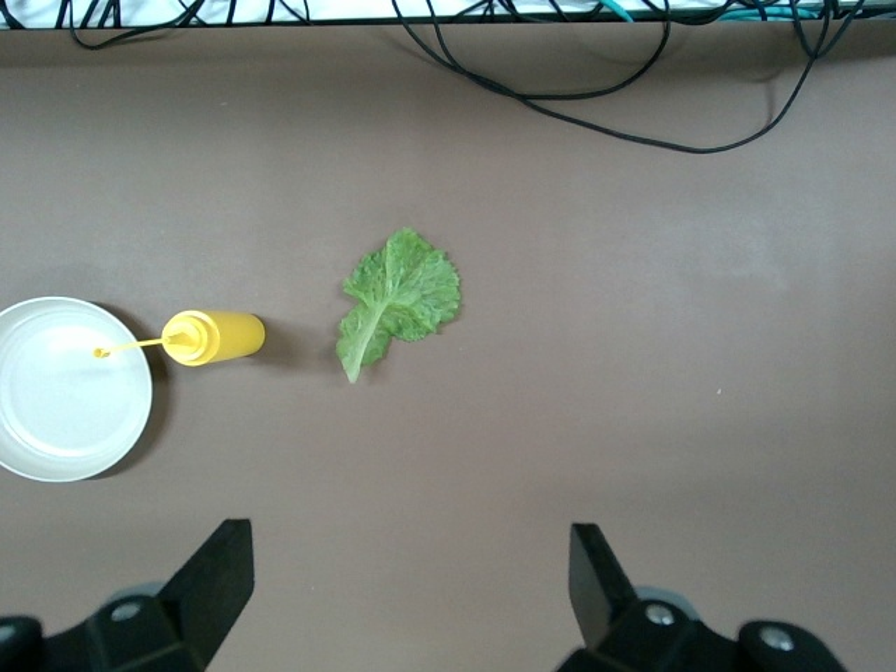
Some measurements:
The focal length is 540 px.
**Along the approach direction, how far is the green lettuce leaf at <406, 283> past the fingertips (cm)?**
43.7 cm from the fingertips.

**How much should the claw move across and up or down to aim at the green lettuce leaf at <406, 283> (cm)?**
3.4 cm to the left and 6.9 cm up.

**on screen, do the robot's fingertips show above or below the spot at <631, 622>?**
In the image, the robot's fingertips are above the spot at <631, 622>.

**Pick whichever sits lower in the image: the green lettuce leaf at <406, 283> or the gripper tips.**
The gripper tips are lower in the image.

